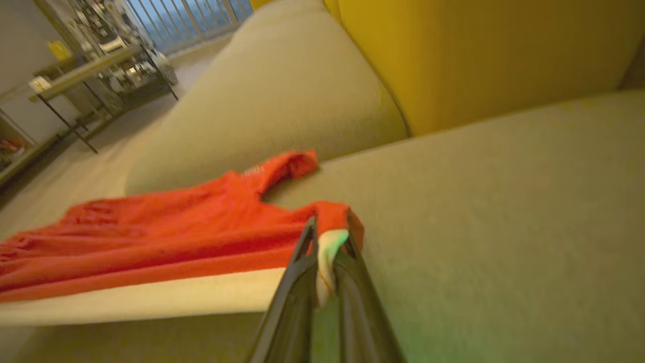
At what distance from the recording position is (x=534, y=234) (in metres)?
0.165

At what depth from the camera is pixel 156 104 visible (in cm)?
193.0

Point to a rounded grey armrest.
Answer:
(281, 96)

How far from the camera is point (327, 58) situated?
0.628 metres

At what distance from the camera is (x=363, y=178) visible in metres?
0.251

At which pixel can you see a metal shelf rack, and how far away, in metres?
(85,75), 1.339 metres

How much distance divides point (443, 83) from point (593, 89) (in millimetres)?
177

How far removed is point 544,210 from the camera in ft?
0.580

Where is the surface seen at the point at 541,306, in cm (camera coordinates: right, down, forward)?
(12.1, 7.1, 13.4)

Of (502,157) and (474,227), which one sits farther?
(502,157)

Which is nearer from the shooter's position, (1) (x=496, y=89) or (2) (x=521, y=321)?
(2) (x=521, y=321)

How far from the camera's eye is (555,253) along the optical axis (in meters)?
0.153

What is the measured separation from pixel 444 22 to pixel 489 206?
0.196 meters

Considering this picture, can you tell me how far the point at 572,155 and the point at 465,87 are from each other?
0.131m

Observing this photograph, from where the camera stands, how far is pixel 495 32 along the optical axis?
0.818 ft

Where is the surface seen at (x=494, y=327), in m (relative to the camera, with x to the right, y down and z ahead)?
(0.093, 0.081, 0.133)

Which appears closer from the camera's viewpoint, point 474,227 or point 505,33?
point 474,227

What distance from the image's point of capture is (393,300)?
0.157m

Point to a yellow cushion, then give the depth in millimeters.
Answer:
(478, 56), 268 millimeters

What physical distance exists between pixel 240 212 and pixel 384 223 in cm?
12.5

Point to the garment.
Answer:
(166, 232)
